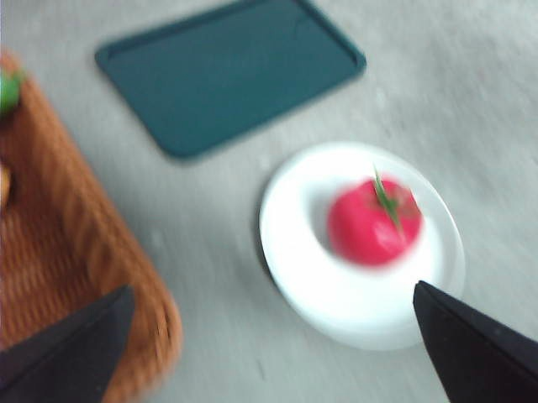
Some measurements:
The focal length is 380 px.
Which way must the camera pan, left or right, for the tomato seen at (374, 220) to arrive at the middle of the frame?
right
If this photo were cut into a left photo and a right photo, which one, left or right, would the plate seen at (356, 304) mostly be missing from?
left
